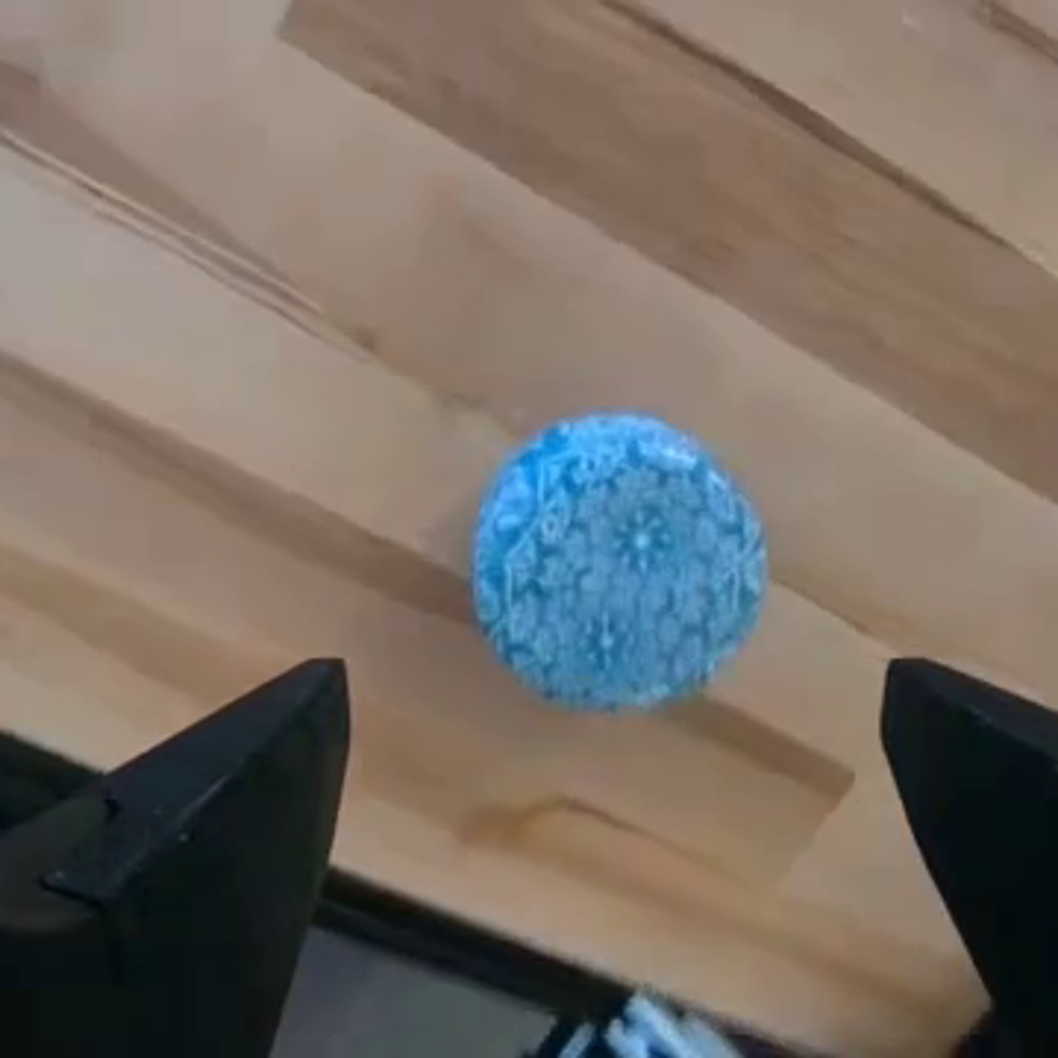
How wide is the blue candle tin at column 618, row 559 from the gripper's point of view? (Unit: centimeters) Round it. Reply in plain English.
The true width of the blue candle tin at column 618, row 559 is 6 centimeters.

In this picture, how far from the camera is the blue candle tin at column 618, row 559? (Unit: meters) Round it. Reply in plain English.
Looking through the camera, the blue candle tin at column 618, row 559 is about 0.20 meters away.

